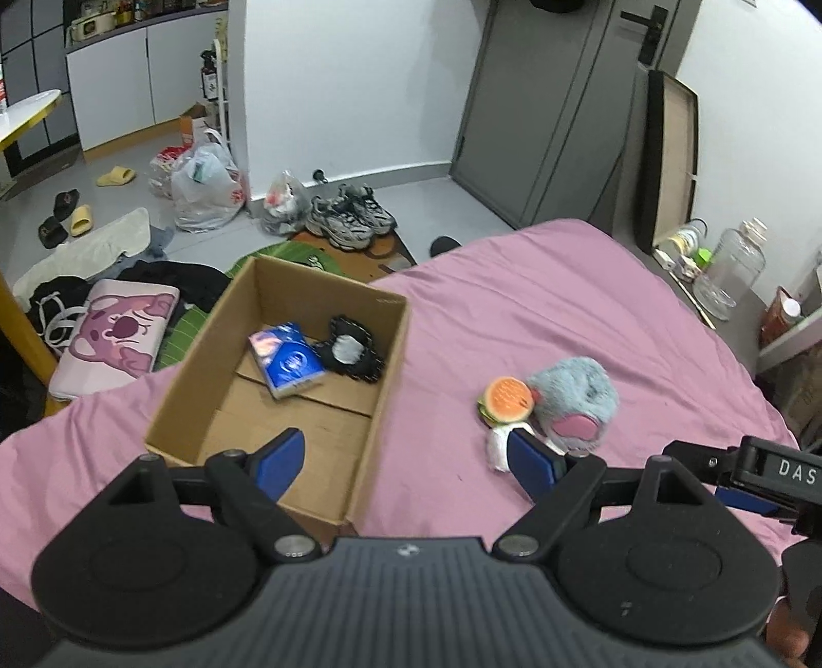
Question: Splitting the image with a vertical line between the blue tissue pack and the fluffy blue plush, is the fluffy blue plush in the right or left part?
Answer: right

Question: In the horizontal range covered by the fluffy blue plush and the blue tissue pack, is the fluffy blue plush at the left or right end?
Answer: right

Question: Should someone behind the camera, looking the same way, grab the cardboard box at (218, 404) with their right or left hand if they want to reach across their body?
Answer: right

